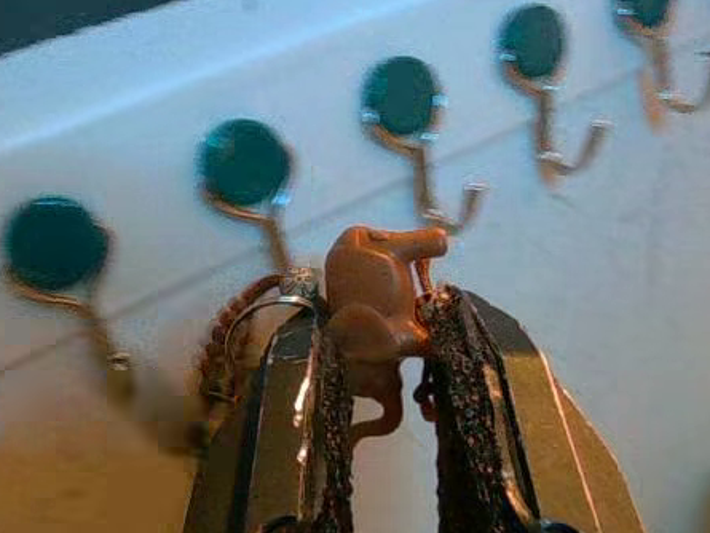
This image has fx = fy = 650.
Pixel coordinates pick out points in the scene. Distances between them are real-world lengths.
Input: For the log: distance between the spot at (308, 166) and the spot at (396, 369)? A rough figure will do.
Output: Around 5 cm
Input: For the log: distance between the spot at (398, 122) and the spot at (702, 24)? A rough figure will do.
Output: Around 10 cm
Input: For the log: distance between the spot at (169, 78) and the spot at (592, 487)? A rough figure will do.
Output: Around 10 cm
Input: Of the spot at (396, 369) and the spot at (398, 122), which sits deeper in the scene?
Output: The spot at (398, 122)
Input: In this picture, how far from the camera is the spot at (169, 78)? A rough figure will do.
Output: Around 12 cm
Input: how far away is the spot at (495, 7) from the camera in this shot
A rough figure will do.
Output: Around 15 cm
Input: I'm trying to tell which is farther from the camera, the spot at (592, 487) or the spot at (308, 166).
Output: The spot at (308, 166)
